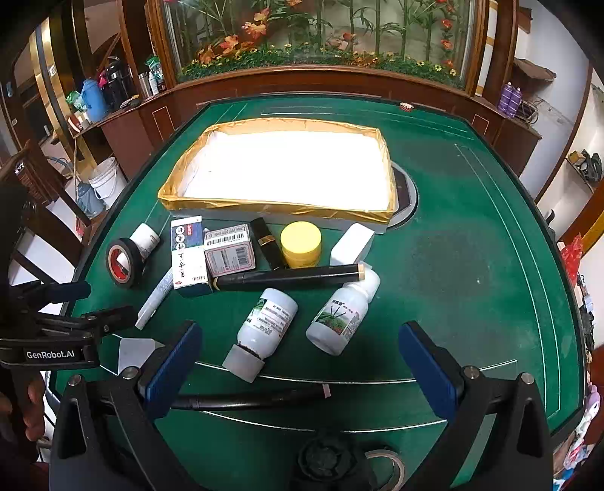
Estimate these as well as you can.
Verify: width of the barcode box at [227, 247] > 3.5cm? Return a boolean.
true

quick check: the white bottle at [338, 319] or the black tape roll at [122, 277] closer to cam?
the white bottle

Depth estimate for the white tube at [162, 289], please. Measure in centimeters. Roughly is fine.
21cm from the camera.

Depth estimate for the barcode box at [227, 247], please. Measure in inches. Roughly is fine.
Around 8in.

